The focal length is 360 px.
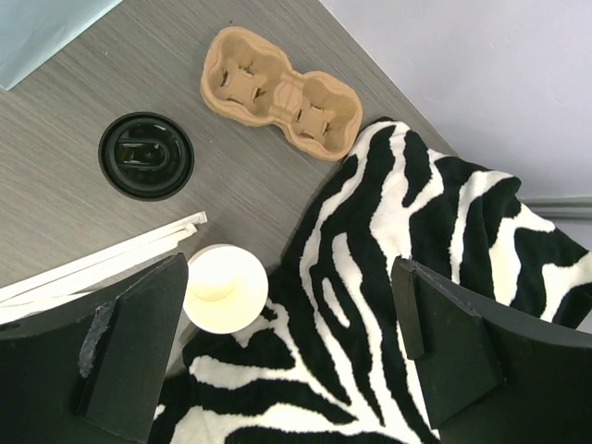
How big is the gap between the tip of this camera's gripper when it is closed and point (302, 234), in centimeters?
36.2

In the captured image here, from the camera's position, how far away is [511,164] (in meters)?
0.58

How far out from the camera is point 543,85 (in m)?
0.43

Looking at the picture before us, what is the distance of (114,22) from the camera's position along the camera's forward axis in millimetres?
424

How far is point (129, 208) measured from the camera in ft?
1.43

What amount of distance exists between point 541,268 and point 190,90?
48.2cm

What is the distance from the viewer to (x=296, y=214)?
521 mm

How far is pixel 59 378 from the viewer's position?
0.07 meters

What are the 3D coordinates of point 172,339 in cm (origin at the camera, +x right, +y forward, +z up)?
(-4.6, 13.2, -4.3)

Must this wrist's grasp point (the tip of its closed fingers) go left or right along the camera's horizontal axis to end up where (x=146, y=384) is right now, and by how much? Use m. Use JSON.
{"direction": "left", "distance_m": 0.044}

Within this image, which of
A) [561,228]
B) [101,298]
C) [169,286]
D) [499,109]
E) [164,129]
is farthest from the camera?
[561,228]

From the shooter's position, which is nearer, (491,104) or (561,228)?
(491,104)

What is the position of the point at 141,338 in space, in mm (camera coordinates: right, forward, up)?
(-46, 106, -34)

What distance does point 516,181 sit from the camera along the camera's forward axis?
17.11 inches

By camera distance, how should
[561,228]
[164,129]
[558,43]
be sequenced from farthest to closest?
[561,228] → [558,43] → [164,129]

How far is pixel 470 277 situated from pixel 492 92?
0.853ft

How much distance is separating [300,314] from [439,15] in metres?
0.40

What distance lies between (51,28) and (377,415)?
520 millimetres

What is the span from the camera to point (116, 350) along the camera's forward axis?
0.300 feet

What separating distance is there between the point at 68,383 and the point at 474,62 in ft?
1.75

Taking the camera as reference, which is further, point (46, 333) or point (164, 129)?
point (164, 129)

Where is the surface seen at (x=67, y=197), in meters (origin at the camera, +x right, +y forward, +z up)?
(-0.263, 0.411, 0.028)

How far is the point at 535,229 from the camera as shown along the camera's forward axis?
1.441ft

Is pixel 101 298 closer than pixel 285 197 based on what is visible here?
Yes

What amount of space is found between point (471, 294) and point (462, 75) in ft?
1.57

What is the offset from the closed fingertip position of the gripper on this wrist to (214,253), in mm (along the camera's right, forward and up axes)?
(-81, 216, -14)

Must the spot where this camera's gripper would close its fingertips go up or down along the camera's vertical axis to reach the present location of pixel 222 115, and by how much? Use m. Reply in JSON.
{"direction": "up", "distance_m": 0.147}
